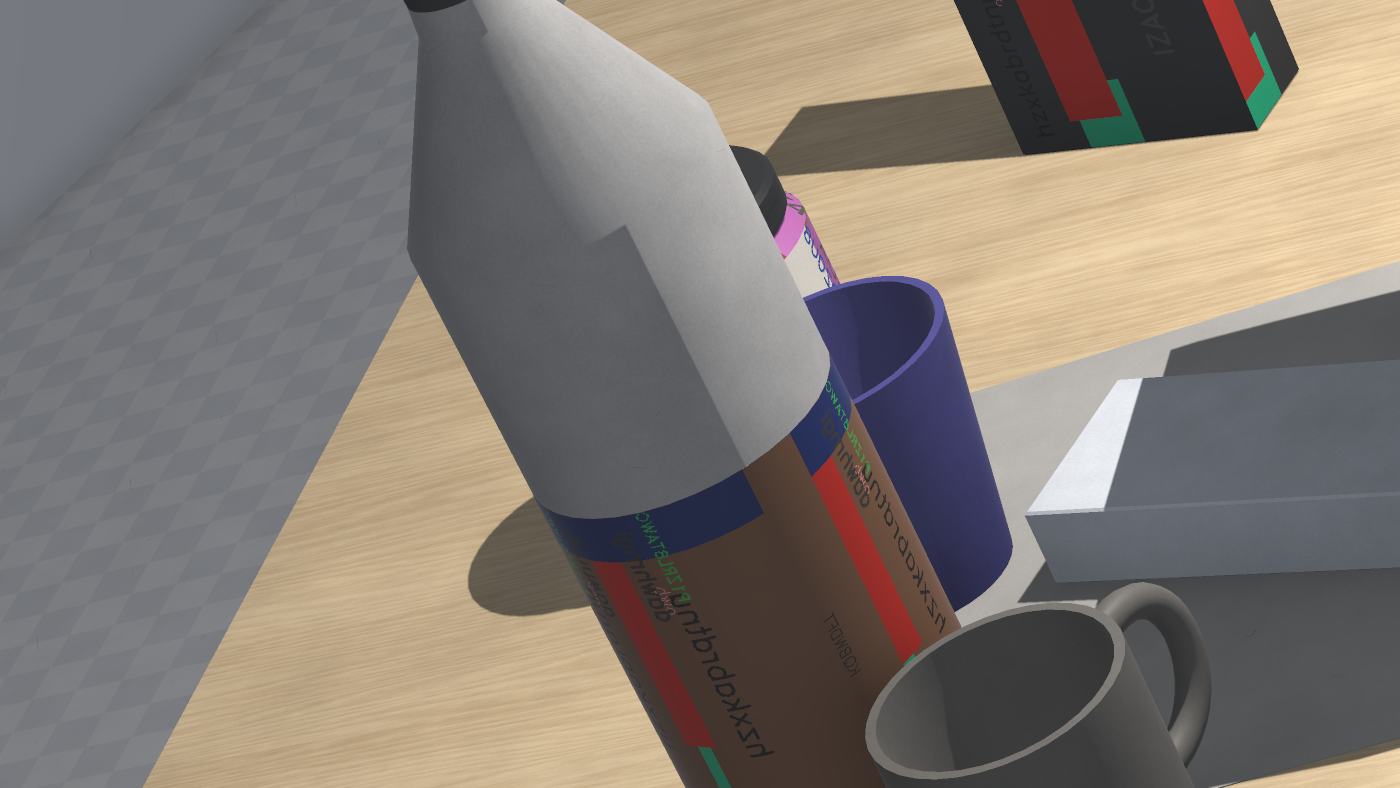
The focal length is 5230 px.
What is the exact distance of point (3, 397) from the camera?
4.010 m

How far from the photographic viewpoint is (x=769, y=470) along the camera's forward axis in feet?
4.480

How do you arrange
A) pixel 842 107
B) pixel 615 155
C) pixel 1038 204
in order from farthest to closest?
pixel 842 107 > pixel 1038 204 > pixel 615 155

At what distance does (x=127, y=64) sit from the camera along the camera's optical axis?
171.57 inches

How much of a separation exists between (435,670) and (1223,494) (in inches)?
11.58

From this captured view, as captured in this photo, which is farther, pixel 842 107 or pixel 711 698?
pixel 842 107

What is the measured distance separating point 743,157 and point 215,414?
7.262ft

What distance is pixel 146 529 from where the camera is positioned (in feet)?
12.184

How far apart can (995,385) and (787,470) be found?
1.039ft

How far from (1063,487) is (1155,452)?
0.029 metres

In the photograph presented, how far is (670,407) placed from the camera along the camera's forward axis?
134.9 cm

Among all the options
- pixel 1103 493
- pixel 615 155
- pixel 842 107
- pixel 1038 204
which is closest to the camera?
pixel 615 155

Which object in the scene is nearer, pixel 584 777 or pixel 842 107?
pixel 584 777

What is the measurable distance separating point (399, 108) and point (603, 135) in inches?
111.90

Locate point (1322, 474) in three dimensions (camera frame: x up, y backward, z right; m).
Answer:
(-0.023, -1.494, 0.178)

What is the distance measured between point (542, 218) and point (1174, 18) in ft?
1.510

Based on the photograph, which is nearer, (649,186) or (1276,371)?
(649,186)

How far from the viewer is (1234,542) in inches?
59.51

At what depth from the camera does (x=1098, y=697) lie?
134.2 cm

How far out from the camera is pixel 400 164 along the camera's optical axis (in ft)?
13.341

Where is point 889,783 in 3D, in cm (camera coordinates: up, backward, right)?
(-10.1, -136.2, 4.9)

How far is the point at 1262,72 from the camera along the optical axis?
5.750ft

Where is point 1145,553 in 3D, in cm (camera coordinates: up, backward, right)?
(-4.7, -153.2, 13.0)
